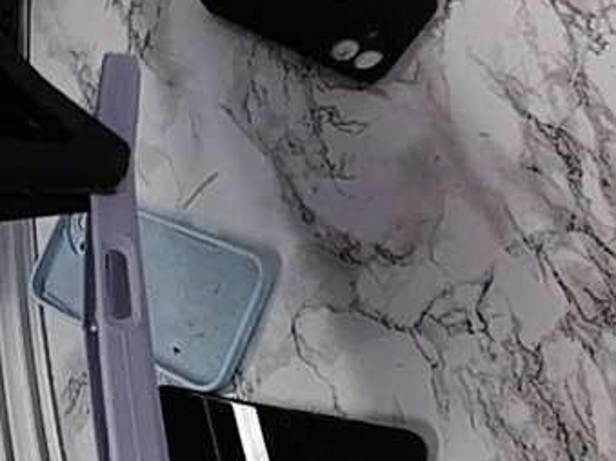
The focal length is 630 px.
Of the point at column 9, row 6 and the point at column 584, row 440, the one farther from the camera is the point at column 9, row 6.
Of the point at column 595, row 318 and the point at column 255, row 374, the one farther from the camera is the point at column 255, row 374.
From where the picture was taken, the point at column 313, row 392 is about 29.4cm away.
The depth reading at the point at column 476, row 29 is 33.3cm.
